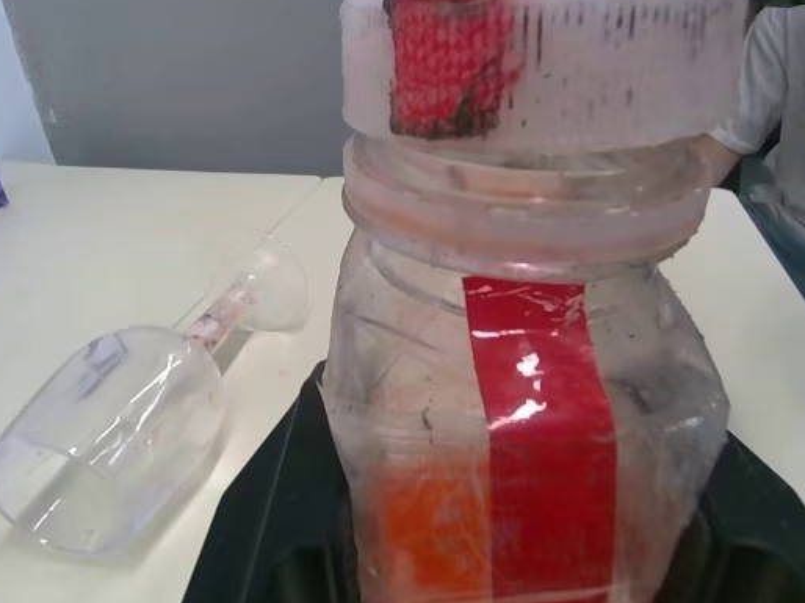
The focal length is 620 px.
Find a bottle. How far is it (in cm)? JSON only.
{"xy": [534, 558], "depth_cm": 6.0}
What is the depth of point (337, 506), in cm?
6.1
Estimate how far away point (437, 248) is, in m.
0.061
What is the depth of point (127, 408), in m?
0.239
